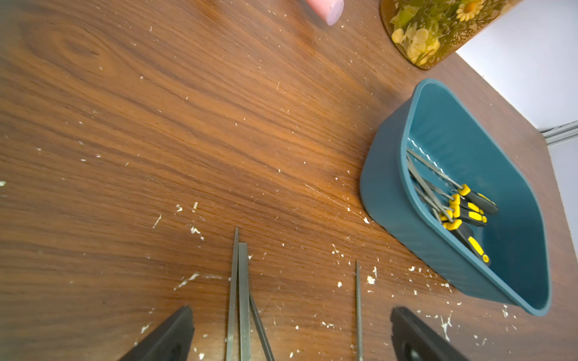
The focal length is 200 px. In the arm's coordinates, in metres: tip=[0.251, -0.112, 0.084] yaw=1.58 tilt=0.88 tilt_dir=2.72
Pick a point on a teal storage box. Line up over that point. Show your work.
Teal storage box: pixel (385, 187)
Where the gripper would land: (249, 293)
Gap right in the picture ≈ 0.106 m
Gap up in the picture ≈ 0.081 m
Picture right, in the arm's axes = (cos(yaw), sin(yaw)) = (cos(1.58), sin(1.58)) = (-0.009, 1.000)
Picture up, in the arm's axes = (-sin(yaw), cos(yaw)) = (-1.000, -0.009)
Move = gap right · picture right + gap up · picture up = 0.106 · (-0.009, 1.000) + 0.081 · (-1.000, -0.009) = (-0.082, 0.105) m
Goal = tip + move = (0.251, -0.112) + (-0.082, 0.105) = (0.169, -0.007) m
Distance to move = √((-0.082)² + 0.105²) = 0.133 m
Lined up to begin with (within 0.02 m)? 0.133 ≥ 0.02, so no
